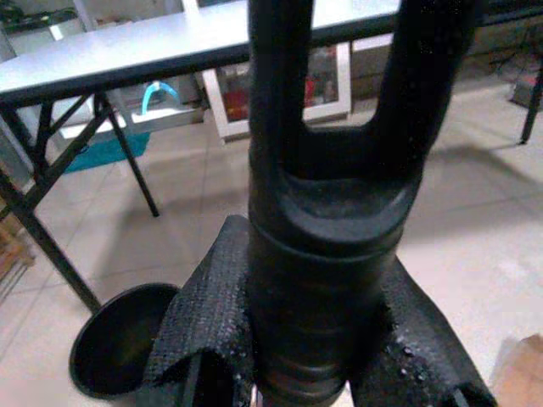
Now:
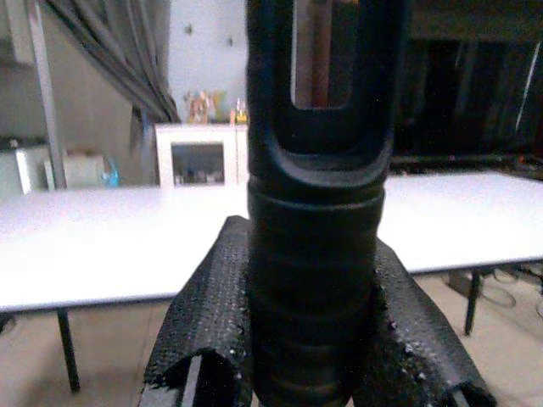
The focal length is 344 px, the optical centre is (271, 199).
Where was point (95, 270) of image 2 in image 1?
[124, 58]
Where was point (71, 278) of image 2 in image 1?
[105, 65]
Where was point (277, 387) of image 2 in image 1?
on the gripper
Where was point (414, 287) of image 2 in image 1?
on the gripper
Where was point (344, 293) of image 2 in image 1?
on the gripper
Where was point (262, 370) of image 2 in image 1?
on the gripper
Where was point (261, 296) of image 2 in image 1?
on the gripper
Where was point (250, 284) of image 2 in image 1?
on the gripper
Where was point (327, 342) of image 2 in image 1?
on the gripper
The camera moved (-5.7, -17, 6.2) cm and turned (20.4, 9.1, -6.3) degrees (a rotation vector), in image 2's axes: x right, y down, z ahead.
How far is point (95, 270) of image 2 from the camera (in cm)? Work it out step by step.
Same point in image 1: (124, 58)
Lens distortion: small
Without the rotation = (124, 58) rotated by (-20.4, -9.1, 6.3) degrees = (80, 164)
Disparity in y = 164 − 270 = -106 px
Pixels from centre = 164 − 199 = -35 px
Depth = (focal length × move down − pixels from centre × move ahead) / disparity = (344 × (-17) − (-35) × 6.2) / (-106) = (-5848 − (-217)) / (-106) = -5631 / (-106) = 53.1 cm
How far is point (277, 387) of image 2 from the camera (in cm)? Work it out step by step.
Same point in image 1: it moves with the camera, so can't triangulate
Depth ≈ 6.9 cm
